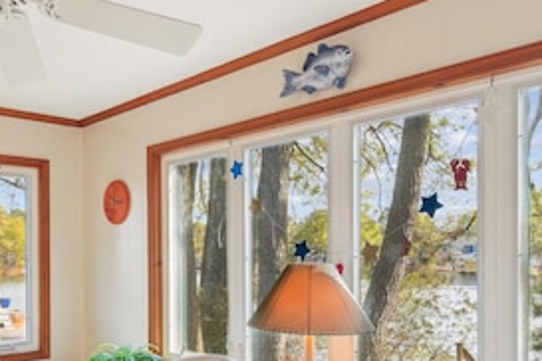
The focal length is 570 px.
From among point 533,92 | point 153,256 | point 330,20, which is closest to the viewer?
point 533,92

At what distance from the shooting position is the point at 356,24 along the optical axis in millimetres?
2914

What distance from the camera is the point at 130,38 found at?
6.66 feet

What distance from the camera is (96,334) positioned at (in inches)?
169

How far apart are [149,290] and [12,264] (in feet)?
3.81

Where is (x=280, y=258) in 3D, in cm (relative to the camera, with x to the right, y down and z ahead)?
(4, 45, 322)

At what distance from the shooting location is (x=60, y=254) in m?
4.34

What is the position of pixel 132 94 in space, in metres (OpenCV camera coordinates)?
(-0.99, -0.59, 3.98)

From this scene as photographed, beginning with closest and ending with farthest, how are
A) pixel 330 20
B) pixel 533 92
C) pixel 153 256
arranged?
pixel 533 92
pixel 330 20
pixel 153 256

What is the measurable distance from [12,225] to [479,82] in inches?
129

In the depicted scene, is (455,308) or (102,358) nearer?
(455,308)

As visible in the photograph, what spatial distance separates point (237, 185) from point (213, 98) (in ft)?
1.89

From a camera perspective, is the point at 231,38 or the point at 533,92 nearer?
the point at 533,92

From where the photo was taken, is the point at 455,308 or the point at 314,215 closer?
the point at 455,308

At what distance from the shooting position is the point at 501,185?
2.46 meters

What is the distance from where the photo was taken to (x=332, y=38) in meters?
3.01

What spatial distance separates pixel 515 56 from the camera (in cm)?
244

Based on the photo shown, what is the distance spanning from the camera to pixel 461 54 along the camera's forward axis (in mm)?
2603

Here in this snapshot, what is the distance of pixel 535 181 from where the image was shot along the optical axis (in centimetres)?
243

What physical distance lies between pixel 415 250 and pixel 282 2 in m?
1.26

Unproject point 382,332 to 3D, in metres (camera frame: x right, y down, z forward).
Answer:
(0.50, 0.72, 2.76)

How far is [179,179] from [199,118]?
0.47 m

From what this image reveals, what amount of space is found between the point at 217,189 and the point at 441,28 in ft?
5.14
